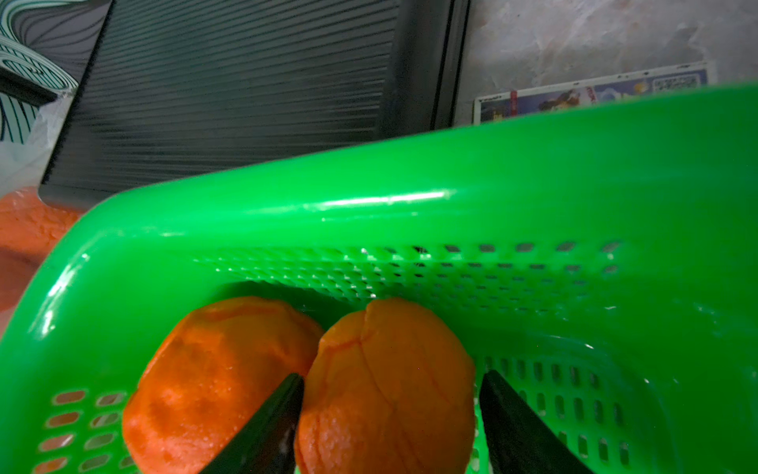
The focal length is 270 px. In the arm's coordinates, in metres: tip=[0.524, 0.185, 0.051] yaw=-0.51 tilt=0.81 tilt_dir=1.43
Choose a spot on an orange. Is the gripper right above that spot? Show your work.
Orange: pixel (388, 402)
Going straight down, the gripper lands at: (387, 386)
Offset right in the picture: about 0.008 m
Offset up in the picture: about 0.001 m
Picture right, in the arm's axes = (cos(yaw), sin(yaw)) = (cos(-0.51), sin(-0.51)) = (0.873, -0.488)
Picture up, in the arm's axes = (-sin(yaw), cos(yaw)) = (0.488, 0.873)
Move = offset right * picture right + offset up * picture up = 0.008 * (0.873, -0.488) + 0.001 * (0.488, 0.873) = (0.007, -0.003) m
Target = tip + move = (0.524, 0.185) + (0.007, -0.003) = (0.531, 0.182) m
Distance to move = sqrt(0.007^2 + (-0.003)^2) = 0.008 m
Lined up (within 0.02 m)? 0.008 < 0.02, so yes
